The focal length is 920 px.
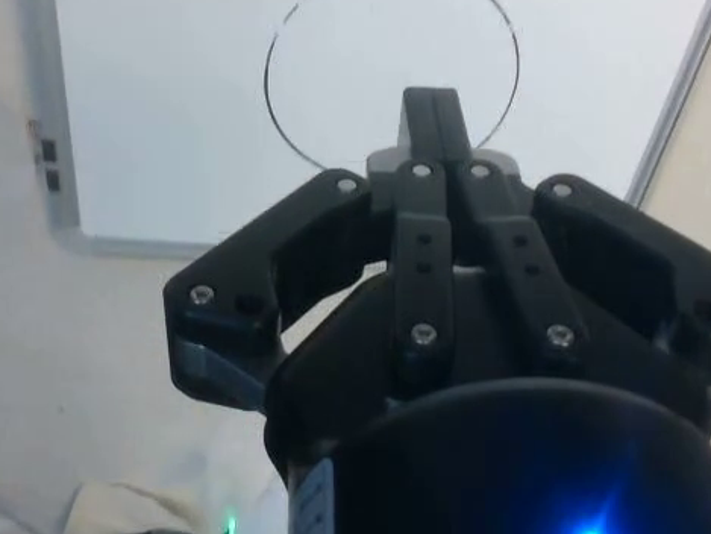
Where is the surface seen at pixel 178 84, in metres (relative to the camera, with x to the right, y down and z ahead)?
(-0.106, -0.109, 0.546)

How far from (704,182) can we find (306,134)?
0.265 metres

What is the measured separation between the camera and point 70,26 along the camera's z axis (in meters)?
0.519

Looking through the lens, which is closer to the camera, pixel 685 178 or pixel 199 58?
pixel 199 58

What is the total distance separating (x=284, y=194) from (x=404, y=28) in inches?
5.56

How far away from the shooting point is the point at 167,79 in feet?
1.785

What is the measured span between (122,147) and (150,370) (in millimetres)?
227

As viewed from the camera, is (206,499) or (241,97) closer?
(241,97)

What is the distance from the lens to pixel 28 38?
52.4 centimetres

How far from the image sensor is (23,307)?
68.2 centimetres

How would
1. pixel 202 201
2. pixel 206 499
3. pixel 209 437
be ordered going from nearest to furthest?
pixel 202 201, pixel 209 437, pixel 206 499

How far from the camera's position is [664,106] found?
573mm

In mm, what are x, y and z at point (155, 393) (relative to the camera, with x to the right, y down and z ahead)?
(-166, 105, 758)

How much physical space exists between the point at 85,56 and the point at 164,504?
0.487 m

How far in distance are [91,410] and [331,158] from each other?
0.335m

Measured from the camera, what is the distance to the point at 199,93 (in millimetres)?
551

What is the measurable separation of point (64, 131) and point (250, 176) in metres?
0.119

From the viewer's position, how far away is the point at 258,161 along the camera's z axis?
1.928 ft

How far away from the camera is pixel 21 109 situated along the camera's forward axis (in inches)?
22.17

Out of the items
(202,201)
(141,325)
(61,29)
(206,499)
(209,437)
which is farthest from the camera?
(206,499)

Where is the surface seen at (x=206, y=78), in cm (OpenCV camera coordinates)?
(-8.8, -11.2, 54.4)

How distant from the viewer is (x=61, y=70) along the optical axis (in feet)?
1.764

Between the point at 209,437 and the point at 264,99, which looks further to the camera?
the point at 209,437
